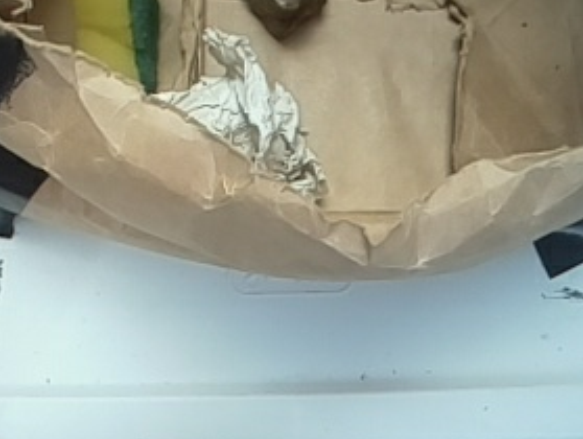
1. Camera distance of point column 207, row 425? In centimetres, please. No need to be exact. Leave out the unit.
27
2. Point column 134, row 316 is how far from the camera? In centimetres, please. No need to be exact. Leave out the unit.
27
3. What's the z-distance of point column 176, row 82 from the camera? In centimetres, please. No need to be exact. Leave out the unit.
27
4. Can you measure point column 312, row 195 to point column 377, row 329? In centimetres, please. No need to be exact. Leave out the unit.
6
